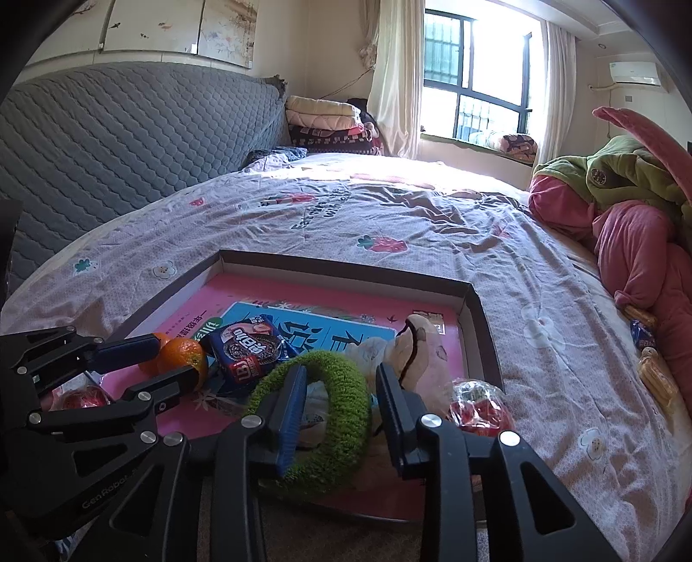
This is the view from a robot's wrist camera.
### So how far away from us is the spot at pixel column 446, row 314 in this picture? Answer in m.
0.250 metres.

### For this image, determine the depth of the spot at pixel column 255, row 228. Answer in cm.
41.3 centimetres.

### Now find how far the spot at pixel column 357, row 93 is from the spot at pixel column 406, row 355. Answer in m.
2.748 metres.

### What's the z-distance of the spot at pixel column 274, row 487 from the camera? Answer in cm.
8.6 centimetres.

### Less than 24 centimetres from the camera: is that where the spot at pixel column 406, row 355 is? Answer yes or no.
Yes.

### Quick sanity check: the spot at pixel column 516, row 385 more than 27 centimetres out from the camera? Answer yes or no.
No.

